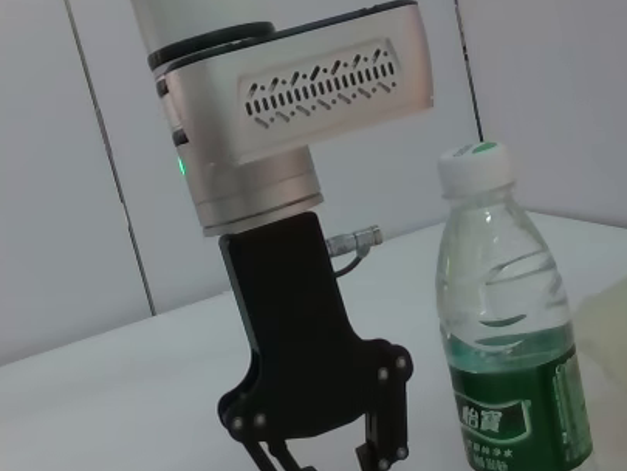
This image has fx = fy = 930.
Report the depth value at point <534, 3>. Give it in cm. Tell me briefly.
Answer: The photo places point <534, 3> at a depth of 93.0 centimetres.
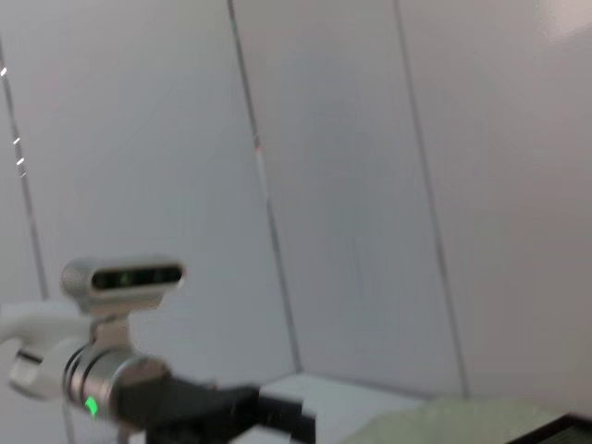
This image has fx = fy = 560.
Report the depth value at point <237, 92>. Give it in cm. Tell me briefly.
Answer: The photo places point <237, 92> at a depth of 107.9 centimetres.
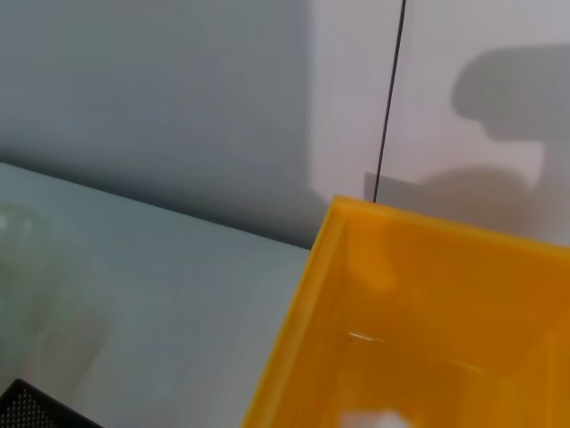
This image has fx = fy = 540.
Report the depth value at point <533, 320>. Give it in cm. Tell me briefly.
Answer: The photo places point <533, 320> at a depth of 29.8 centimetres.
